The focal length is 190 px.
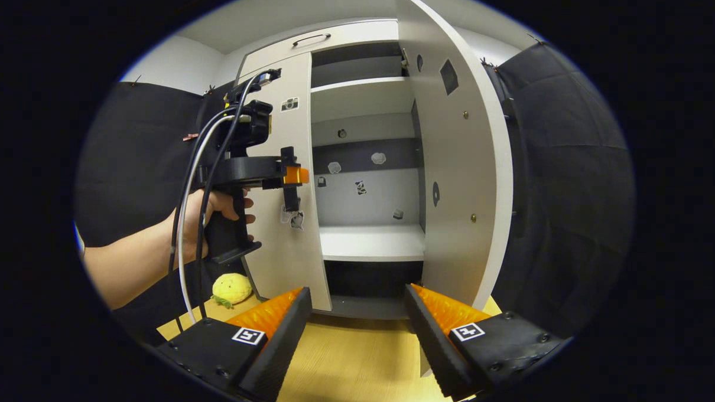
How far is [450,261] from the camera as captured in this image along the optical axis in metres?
0.183

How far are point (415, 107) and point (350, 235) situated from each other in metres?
0.428

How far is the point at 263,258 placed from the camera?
42.0 cm

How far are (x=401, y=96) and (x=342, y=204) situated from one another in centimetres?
40.6

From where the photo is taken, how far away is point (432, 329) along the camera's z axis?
74 millimetres

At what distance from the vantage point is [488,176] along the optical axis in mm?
102

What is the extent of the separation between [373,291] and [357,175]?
398 mm

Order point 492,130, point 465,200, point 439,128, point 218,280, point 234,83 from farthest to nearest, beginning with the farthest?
point 218,280 > point 234,83 > point 439,128 > point 465,200 > point 492,130

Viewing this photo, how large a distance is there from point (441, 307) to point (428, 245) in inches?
9.06

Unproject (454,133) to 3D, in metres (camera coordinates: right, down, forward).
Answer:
(0.093, -0.074, 0.153)

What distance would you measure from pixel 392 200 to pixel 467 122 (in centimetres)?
45.8

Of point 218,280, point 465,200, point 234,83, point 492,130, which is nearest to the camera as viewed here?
point 492,130

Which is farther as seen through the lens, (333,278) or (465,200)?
(333,278)

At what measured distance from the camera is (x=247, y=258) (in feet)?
1.420

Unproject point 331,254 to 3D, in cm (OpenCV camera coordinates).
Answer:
(-5.4, 12.8, 37.9)

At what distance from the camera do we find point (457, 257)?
6.36 inches

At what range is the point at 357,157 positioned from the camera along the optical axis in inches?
22.44

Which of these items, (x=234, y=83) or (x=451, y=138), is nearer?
(x=451, y=138)

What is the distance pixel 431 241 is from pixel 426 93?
262mm

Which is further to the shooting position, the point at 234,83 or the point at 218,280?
the point at 218,280

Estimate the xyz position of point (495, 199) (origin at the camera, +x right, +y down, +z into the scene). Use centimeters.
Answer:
(8.6, -0.2, 9.5)

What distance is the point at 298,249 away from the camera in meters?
0.393

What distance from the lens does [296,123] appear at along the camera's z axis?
35.0 centimetres
